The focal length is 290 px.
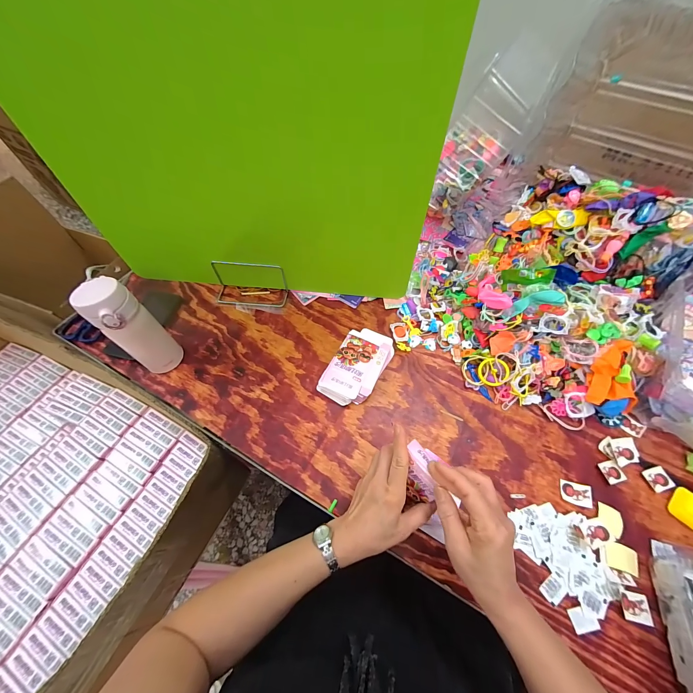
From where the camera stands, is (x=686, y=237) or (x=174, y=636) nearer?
(x=174, y=636)

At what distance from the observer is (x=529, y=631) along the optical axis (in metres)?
0.27

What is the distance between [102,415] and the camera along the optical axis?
0.57 meters

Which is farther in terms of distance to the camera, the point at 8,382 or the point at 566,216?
the point at 8,382

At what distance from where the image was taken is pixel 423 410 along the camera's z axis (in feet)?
1.68

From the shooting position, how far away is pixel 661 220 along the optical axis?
1.550 feet

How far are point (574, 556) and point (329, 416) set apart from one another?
15.40 inches

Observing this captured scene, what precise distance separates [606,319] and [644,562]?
35.1 cm

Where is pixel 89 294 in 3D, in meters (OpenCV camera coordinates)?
(-0.357, -0.072, 0.406)

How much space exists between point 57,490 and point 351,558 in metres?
0.53

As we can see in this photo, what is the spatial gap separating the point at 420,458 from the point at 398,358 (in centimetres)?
24.6

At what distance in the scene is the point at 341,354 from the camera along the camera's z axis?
1.775 ft

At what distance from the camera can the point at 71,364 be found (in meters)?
0.69

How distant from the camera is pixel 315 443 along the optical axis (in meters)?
0.49

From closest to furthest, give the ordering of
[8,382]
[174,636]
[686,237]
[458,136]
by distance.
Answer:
[174,636]
[686,237]
[8,382]
[458,136]

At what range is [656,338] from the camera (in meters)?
0.48

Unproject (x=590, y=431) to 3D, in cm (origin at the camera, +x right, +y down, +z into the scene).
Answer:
(41.2, 14.3, 49.4)

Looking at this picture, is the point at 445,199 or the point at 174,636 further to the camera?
the point at 445,199

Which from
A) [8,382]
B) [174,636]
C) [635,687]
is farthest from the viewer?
[8,382]

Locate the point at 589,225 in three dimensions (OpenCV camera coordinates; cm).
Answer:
(45.0, -22.5, 54.1)

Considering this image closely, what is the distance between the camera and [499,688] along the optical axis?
387 millimetres

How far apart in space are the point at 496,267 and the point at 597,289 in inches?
6.68

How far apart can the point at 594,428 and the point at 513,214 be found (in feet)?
1.39
